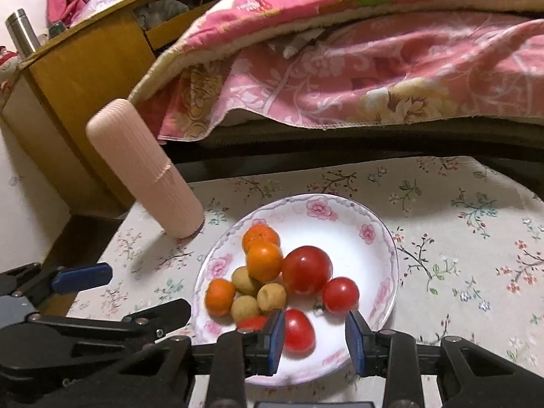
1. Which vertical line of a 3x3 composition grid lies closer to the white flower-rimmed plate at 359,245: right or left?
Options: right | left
right
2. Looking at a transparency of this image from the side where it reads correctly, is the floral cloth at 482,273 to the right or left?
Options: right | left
right
